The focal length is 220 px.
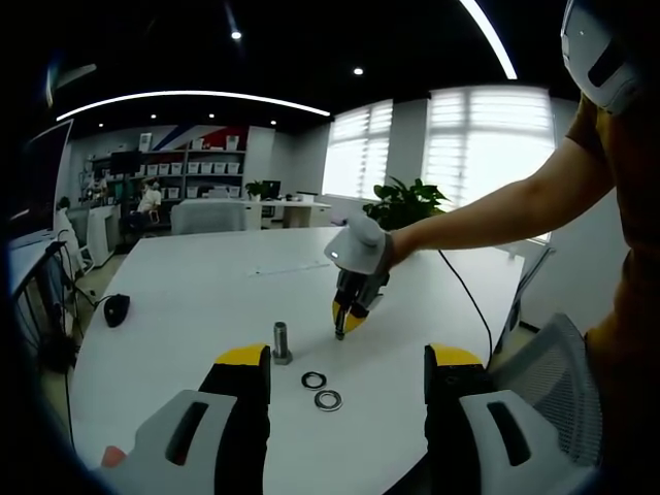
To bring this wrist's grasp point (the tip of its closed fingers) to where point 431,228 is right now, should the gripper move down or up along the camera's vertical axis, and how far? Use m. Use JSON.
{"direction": "up", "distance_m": 0.096}

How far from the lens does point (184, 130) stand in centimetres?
328.2

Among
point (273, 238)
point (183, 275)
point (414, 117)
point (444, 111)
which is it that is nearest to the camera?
point (183, 275)

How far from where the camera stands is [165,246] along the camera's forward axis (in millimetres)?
695

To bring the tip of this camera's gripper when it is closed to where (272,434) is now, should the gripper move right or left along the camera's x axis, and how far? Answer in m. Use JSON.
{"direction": "left", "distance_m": 0.080}

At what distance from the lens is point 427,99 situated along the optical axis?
223.9 centimetres

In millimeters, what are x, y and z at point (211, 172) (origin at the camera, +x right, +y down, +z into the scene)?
(-2754, -1729, 3836)

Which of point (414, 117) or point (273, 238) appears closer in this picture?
point (273, 238)

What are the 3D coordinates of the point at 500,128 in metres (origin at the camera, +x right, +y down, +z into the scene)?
(1.740, -1.364, 1.597)

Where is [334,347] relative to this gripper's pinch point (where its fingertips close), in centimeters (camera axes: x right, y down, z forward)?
(-1.4, 10.2, 23.6)

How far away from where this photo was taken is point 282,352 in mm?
289

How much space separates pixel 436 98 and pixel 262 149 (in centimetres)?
402.1

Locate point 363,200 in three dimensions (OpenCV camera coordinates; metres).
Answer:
(0.359, -0.841, 3.372)

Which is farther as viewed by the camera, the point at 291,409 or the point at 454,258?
the point at 454,258

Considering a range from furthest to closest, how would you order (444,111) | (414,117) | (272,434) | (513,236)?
(414,117) > (444,111) > (513,236) > (272,434)

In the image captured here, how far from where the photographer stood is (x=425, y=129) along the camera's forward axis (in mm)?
2356

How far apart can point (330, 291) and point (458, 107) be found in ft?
9.105

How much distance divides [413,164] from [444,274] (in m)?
2.219

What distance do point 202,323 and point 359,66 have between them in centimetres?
360.8

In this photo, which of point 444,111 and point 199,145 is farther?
point 199,145

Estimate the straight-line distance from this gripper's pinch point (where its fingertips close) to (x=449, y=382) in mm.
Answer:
61

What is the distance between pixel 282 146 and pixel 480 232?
18.473ft

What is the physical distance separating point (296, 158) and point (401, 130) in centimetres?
324.4

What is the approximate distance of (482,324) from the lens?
45.1cm

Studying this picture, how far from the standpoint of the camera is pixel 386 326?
0.432 m

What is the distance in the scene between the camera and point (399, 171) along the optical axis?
2.762m

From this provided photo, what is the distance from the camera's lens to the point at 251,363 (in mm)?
86
